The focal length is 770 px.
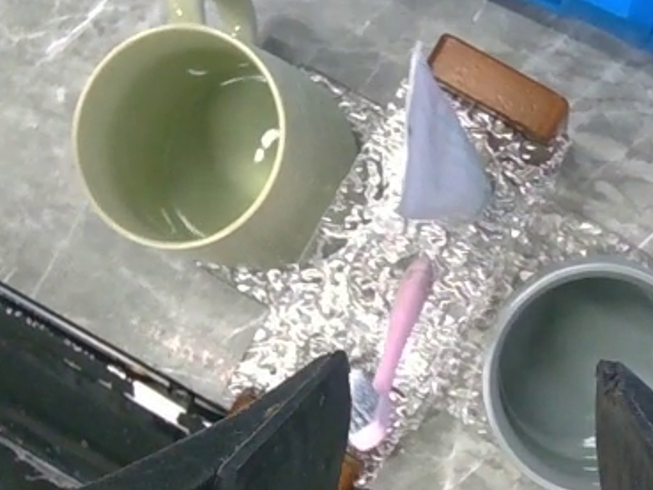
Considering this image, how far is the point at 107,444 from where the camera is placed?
431mm

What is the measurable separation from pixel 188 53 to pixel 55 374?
193 mm

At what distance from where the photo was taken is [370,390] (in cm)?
32.2

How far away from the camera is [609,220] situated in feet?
1.18

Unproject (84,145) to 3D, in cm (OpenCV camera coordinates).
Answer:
(-9.6, -4.0, 34.3)

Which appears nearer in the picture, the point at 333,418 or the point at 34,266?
the point at 333,418

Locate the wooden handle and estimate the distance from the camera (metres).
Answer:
[498, 89], 0.303 metres

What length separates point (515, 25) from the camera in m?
0.38

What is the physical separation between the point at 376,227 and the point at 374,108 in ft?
0.31

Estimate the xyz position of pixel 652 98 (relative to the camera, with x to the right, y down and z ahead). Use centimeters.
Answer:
(15.9, -7.3, 35.7)

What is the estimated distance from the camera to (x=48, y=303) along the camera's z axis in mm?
447

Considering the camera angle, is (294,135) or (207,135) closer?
(294,135)

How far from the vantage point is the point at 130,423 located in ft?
1.41

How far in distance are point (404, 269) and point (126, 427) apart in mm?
192

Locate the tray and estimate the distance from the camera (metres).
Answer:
(326, 271), 0.331 metres

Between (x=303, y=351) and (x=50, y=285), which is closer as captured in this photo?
(x=303, y=351)

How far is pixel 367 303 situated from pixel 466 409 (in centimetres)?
9.1

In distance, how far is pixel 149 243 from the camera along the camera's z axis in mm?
327

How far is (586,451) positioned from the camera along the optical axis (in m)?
0.34
